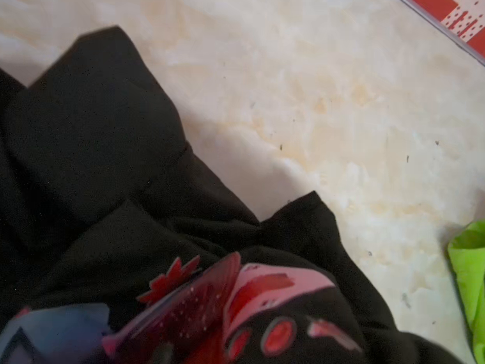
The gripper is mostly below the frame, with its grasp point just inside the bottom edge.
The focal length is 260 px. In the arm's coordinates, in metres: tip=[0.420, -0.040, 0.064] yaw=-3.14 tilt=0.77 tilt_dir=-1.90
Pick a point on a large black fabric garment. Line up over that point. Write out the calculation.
Large black fabric garment: at (9, 196)
Spot straight below the gripper: (175, 334)
Offset right in the picture ≈ -0.074 m
Offset up in the picture ≈ 0.056 m
Picture right, in the arm's axes = (cos(yaw), sin(yaw)) = (cos(-3.14), sin(-3.14)) = (-1.000, -0.002)
Picture up, in the arm's axes = (-sin(yaw), cos(yaw)) = (0.002, -1.000)
Move = offset right * picture right + offset up * picture up = -0.074 * (-1.000, -0.002) + 0.056 * (0.002, -1.000) = (0.074, -0.056) m
Target = tip + move = (0.420, -0.040) + (0.074, -0.056) = (0.494, -0.096) m
Distance to move = sqrt(0.074^2 + (-0.056)^2) = 0.093 m
Lined up to begin with (within 0.02 m)? 0.093 >= 0.02, so no
